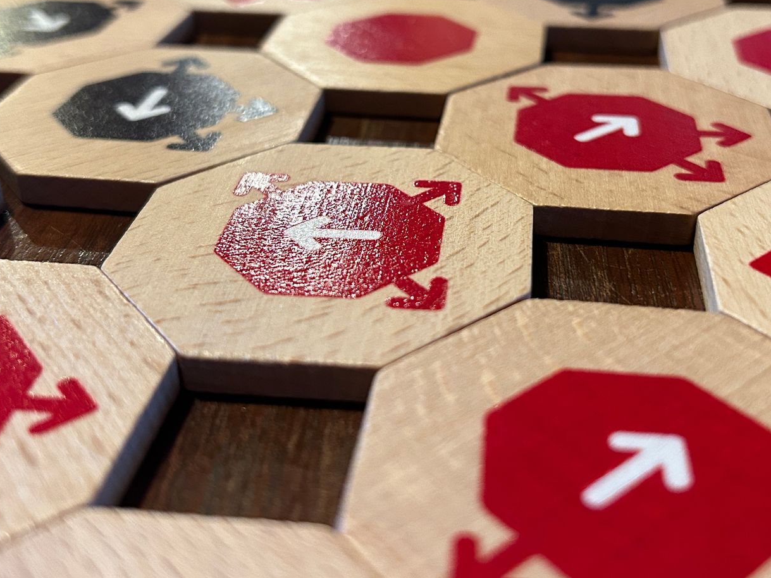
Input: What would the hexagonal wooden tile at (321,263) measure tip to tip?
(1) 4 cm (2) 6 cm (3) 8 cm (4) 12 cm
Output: (1)
